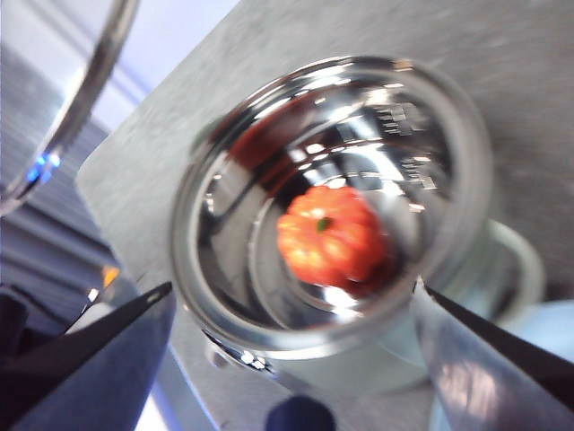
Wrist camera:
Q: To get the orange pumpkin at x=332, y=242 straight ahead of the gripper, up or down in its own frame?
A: Go down.
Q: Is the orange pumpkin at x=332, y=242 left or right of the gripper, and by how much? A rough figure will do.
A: Should be 3 centimetres to the right.
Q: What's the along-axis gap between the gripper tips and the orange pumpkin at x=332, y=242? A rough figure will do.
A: Close to 15 centimetres.
